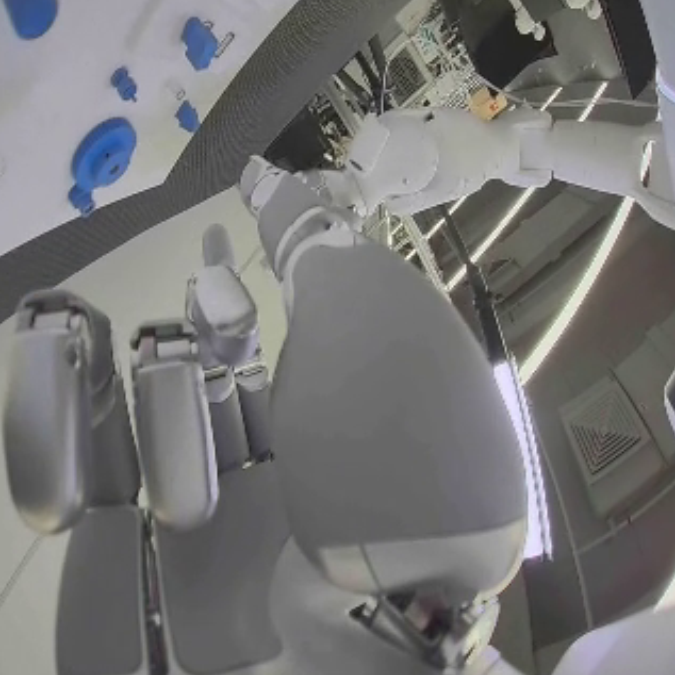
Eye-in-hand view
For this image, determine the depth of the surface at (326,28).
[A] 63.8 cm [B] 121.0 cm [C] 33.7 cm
C
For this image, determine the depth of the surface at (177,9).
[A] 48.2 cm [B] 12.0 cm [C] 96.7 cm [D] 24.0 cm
B
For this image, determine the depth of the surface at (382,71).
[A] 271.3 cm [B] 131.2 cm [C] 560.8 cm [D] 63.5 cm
D
